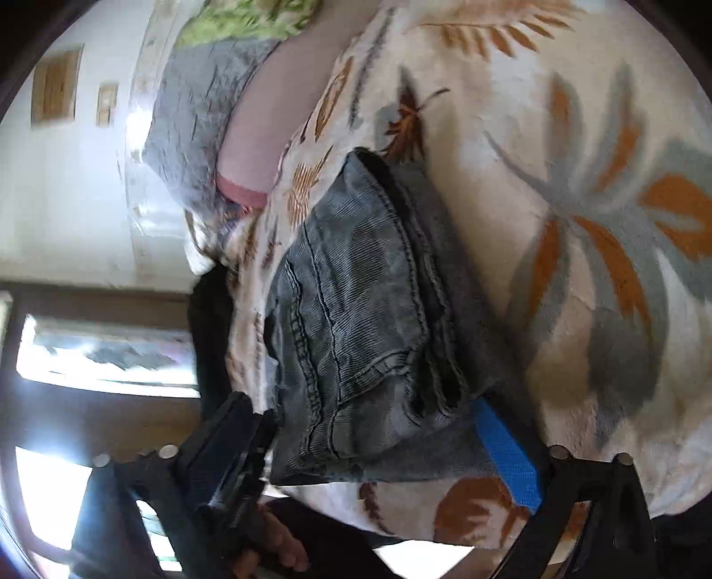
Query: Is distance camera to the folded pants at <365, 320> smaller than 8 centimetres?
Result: no
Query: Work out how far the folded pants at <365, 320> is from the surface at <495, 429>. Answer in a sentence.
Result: Measured point to point, the folded pants at <365, 320> and the surface at <495, 429> are 7.6 centimetres apart.
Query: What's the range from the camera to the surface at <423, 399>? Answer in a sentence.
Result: The surface at <423, 399> has a depth from the camera of 10.6 centimetres.
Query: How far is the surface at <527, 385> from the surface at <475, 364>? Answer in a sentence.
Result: The Euclidean distance from the surface at <527, 385> to the surface at <475, 364> measures 3.5 centimetres.
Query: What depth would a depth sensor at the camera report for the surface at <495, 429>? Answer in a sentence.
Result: Measured from the camera, the surface at <495, 429> is 8.3 centimetres away.
